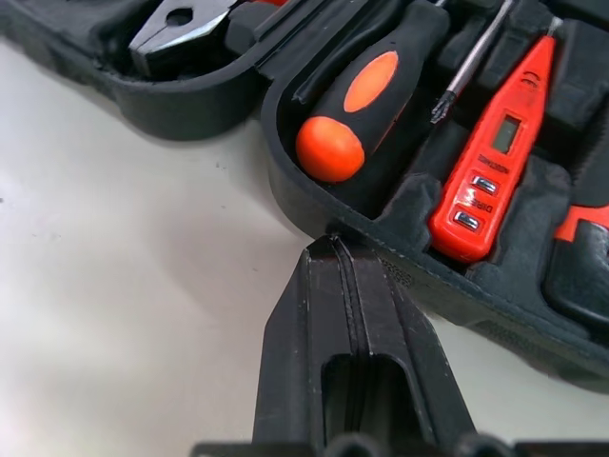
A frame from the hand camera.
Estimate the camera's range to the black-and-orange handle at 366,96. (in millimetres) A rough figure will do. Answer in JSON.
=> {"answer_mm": 105}
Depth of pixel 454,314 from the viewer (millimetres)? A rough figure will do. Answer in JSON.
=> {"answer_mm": 98}
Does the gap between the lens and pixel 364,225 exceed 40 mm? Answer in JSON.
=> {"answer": true}
